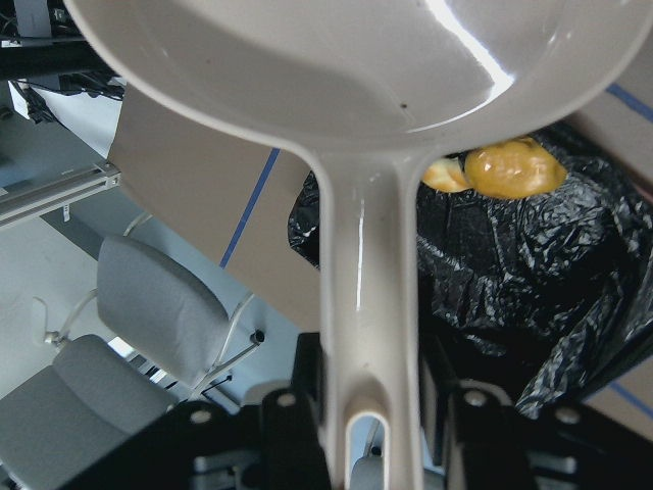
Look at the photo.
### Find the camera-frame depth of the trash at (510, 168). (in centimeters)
Roughly 42.7 cm

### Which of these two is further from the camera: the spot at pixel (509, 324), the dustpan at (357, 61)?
The spot at pixel (509, 324)

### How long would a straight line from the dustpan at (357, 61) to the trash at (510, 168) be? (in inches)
Roughly 10.8 in

